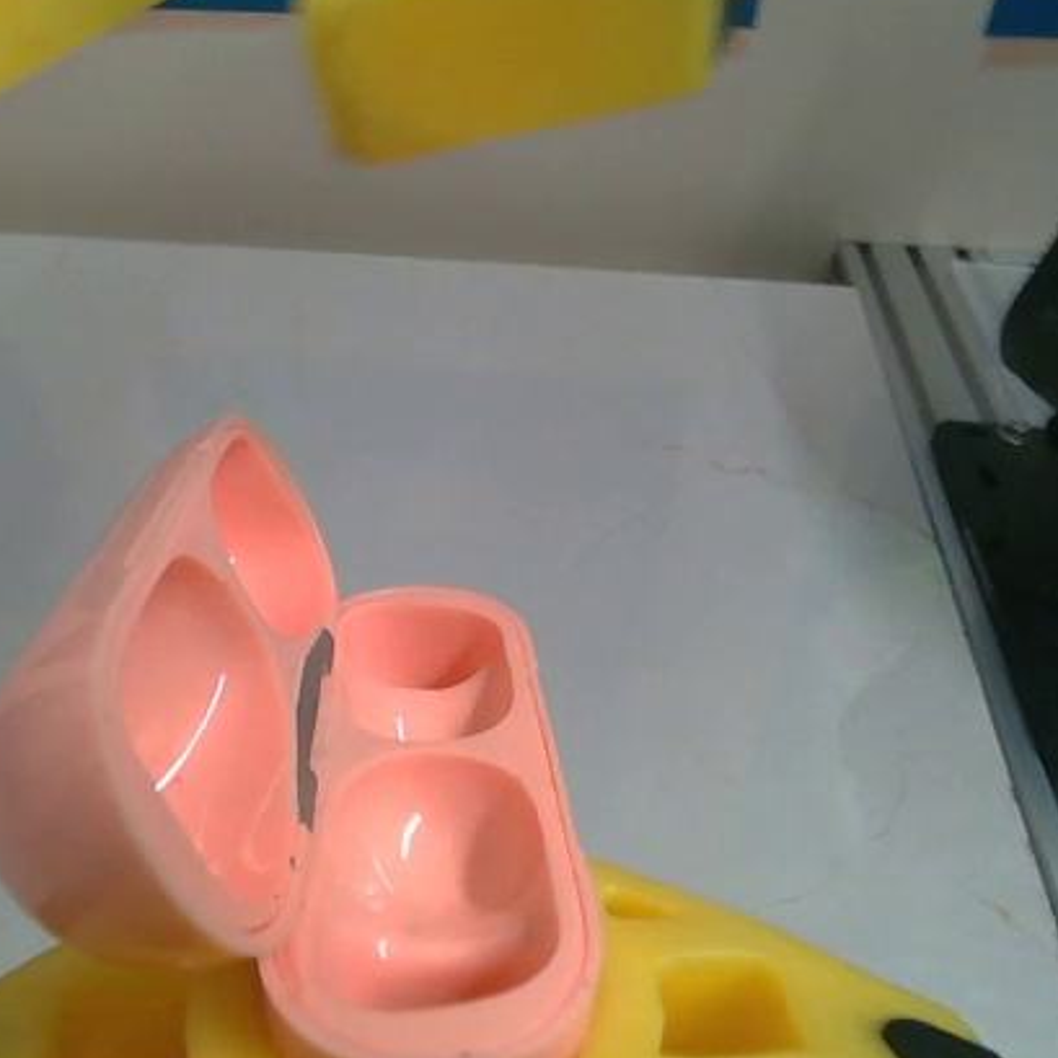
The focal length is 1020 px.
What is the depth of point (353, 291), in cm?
61.0
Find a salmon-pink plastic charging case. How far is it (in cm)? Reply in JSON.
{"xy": [234, 764], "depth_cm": 7.2}
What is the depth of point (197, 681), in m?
0.07
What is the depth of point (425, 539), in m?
0.44
